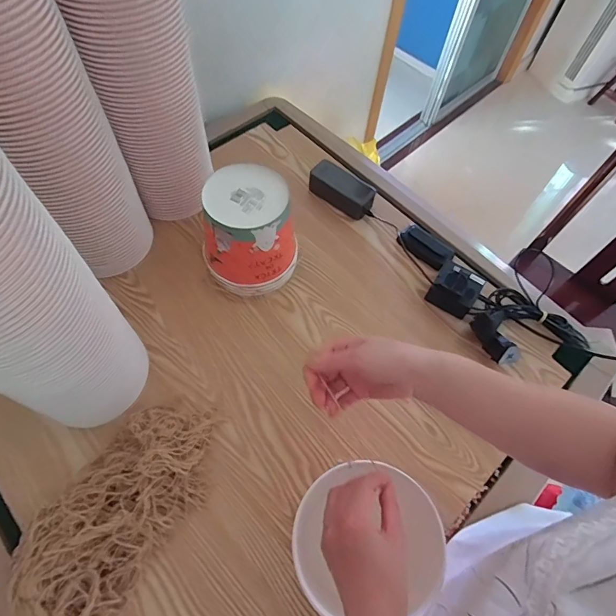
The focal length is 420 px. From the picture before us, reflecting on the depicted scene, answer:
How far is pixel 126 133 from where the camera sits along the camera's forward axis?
621 mm

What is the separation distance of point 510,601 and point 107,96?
71.2 centimetres

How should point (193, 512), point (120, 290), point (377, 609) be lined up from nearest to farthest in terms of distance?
point (377, 609), point (193, 512), point (120, 290)

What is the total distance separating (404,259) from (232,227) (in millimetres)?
347

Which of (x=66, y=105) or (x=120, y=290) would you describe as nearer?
(x=66, y=105)

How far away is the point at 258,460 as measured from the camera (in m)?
0.603

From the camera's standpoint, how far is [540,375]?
70.1 cm

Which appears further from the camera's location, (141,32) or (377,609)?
(141,32)

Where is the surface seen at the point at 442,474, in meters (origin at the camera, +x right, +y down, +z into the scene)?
(0.198, 0.244, 0.608)

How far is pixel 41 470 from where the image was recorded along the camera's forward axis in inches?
22.34

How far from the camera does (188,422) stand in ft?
1.921

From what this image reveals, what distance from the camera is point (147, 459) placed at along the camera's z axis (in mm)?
522

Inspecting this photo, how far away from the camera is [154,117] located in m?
0.615

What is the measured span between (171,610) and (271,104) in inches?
38.51

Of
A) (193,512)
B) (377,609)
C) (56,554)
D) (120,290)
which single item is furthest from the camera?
(120,290)

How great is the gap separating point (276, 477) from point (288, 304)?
28.2 centimetres

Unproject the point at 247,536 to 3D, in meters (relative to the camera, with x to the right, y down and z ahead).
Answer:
(-0.080, 0.306, 0.557)

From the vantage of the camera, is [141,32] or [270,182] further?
[270,182]

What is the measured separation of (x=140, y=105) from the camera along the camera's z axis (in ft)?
1.940

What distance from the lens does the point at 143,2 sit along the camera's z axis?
496 millimetres

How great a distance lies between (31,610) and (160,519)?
0.153m

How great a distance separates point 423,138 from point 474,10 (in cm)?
61.3

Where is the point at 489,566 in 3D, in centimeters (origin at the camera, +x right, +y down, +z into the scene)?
(16.5, 23.5, 37.7)
